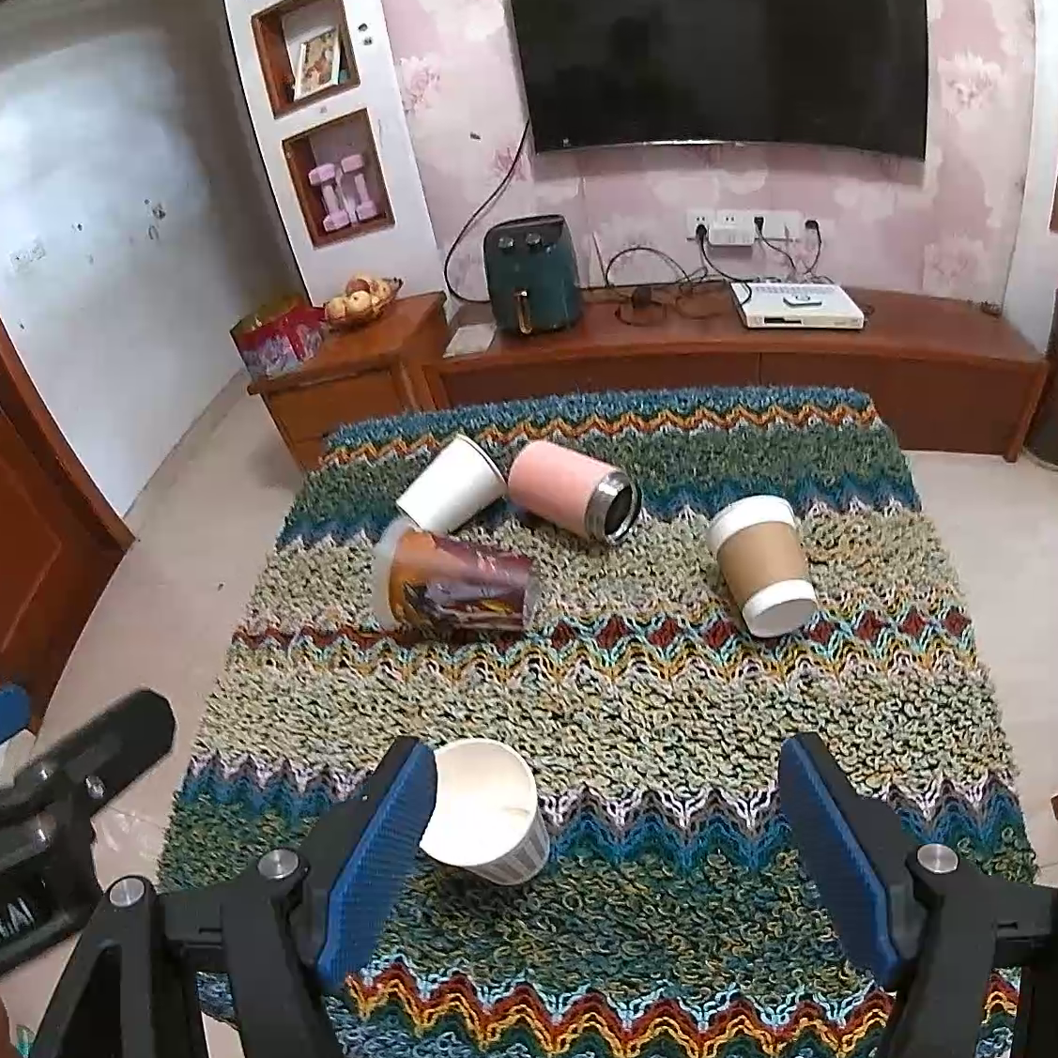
Q: The printed plastic cup seen at <431, 582> less wide than 3.4 centimeters? (Y/N)
A: N
Q: The printed plastic cup seen at <431, 582> vs the white cup seen at <488, 828>, which is nearer the lens? Use a full sentence.
A: Checking the printed plastic cup seen at <431, 582> against the white cup seen at <488, 828>, the one with less depth is the white cup.
Q: I need the actual distance from the knitted zigzag cloth seen at <671, 959> to the white cup seen at <488, 828>, not the on-screen one. Use a full sentence.
A: distance from the knitted zigzag cloth seen at <671, 959> to the white cup seen at <488, 828> is roughly 13.6 centimeters
Q: Estimate how far from the lens the knitted zigzag cloth is. Use a full sentence.
A: From the viewpoint of this photo, the knitted zigzag cloth is 28.7 centimeters away.
